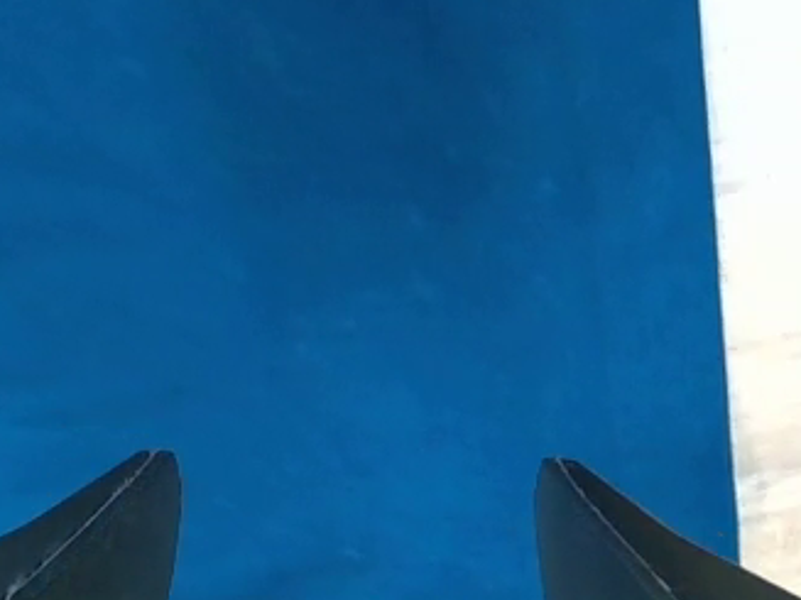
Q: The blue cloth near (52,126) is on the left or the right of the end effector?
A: Left, no doubt.
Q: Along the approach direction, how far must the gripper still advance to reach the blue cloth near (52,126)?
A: 0.087 meters from the fingertips.
